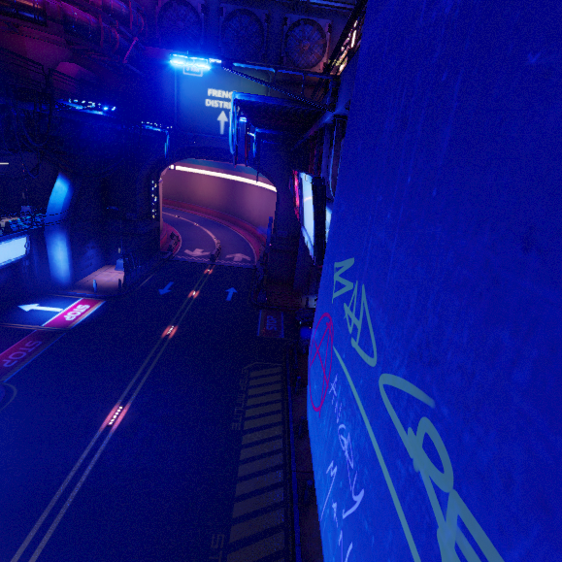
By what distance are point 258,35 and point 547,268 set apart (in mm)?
33257

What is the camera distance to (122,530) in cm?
1002

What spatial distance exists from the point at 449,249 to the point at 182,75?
2971 cm

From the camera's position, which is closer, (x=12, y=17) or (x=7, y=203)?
(x=12, y=17)

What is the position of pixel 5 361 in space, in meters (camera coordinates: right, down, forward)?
(-14.45, 4.21, 16.51)

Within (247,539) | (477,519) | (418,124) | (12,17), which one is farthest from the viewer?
(12,17)

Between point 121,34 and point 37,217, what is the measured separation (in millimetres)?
15831

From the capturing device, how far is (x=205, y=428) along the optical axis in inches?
551

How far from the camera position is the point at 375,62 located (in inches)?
129

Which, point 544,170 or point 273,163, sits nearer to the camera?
point 544,170

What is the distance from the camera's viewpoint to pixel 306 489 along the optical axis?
35.8 feet

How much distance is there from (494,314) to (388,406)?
1.15 metres

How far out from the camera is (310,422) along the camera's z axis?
15.9ft

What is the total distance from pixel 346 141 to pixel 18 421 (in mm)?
16818

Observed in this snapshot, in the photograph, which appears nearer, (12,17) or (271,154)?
(12,17)

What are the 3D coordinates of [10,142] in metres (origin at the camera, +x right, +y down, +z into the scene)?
(-12.48, -6.41, 14.29)

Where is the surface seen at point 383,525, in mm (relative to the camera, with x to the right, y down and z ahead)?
(664, 1573, 2028)

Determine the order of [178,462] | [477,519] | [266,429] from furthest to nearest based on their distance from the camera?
1. [266,429]
2. [178,462]
3. [477,519]

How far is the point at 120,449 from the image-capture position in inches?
495

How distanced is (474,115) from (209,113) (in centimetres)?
2848

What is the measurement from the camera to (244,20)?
2608 cm

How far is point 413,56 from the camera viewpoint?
2.29m

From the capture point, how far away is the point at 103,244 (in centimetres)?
2948
